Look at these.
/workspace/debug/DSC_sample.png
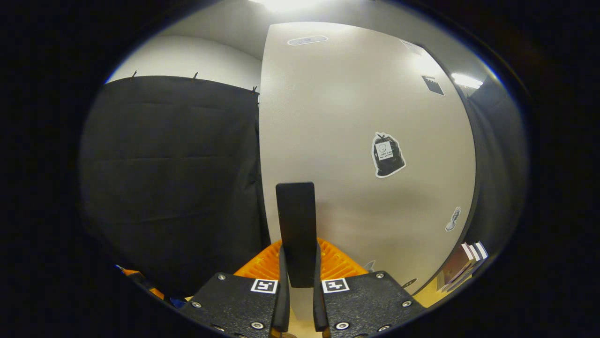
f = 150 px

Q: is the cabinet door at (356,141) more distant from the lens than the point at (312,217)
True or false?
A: True.
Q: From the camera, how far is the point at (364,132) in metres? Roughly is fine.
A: Maybe 0.17 metres.
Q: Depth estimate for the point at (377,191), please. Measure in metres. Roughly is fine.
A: Estimated at 0.17 metres.
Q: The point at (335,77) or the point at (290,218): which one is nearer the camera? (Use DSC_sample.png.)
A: The point at (290,218) is nearer the lens.
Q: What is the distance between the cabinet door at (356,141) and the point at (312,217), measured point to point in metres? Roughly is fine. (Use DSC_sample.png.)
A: Best guess: 0.12 metres.
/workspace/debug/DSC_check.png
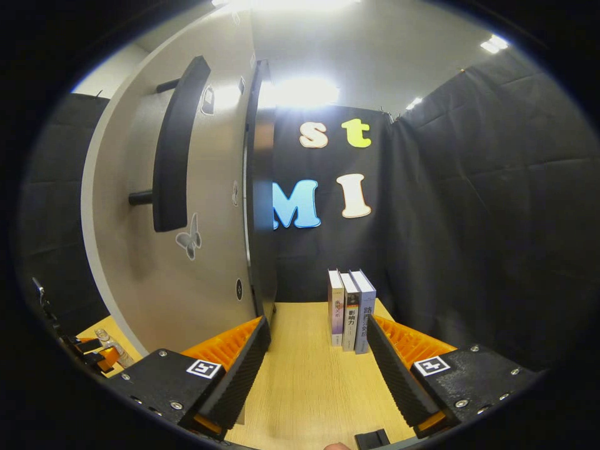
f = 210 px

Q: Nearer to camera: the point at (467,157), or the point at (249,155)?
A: the point at (249,155)
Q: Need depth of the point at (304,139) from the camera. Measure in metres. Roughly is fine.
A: About 1.16 metres.
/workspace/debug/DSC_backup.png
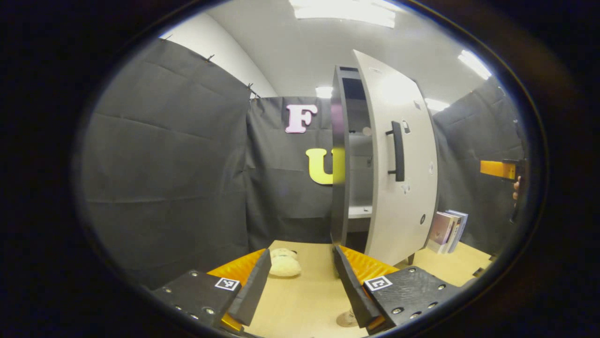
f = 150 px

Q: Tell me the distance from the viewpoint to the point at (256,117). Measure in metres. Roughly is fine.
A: About 1.29 metres.
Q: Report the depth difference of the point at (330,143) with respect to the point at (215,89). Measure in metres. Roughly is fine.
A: The point at (330,143) is 0.41 metres farther back.
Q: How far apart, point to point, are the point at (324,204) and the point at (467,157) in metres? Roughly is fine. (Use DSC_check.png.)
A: Around 0.79 metres, point to point.
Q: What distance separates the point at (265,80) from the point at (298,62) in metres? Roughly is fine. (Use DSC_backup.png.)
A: Close to 0.82 metres.
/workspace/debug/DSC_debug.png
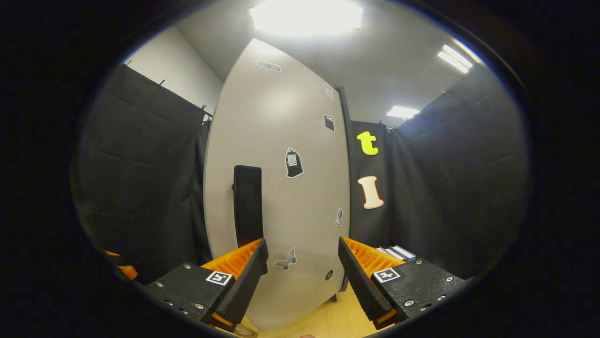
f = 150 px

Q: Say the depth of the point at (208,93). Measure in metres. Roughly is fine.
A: Maybe 1.57 metres.
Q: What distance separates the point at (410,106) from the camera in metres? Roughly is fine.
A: Around 2.40 metres.
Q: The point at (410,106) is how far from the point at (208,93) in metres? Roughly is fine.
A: I'd say 3.93 metres.
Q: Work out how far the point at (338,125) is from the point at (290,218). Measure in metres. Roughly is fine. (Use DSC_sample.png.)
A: The distance is about 0.14 metres.
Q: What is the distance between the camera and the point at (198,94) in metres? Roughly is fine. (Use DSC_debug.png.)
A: Maybe 1.35 metres.
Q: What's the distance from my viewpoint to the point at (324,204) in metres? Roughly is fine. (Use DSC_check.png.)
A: The camera is 1.10 metres from the point at (324,204).
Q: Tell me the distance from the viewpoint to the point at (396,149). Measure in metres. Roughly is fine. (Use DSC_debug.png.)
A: The camera is 1.18 metres from the point at (396,149).
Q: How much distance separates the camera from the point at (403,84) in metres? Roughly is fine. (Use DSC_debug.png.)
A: The point at (403,84) sits about 1.75 metres away.
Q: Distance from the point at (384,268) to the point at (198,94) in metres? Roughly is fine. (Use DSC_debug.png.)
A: Straight line: 2.24 metres.
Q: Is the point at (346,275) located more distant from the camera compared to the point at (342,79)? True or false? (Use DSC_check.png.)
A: False.
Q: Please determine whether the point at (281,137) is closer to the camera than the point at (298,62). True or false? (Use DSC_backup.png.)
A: True.
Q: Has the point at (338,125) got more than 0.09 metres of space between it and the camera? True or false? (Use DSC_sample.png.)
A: True.
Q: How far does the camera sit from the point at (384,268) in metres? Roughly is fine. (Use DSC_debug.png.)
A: 0.07 metres from the camera.
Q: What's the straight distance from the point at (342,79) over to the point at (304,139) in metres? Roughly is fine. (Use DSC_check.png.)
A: It comes to 1.68 metres.
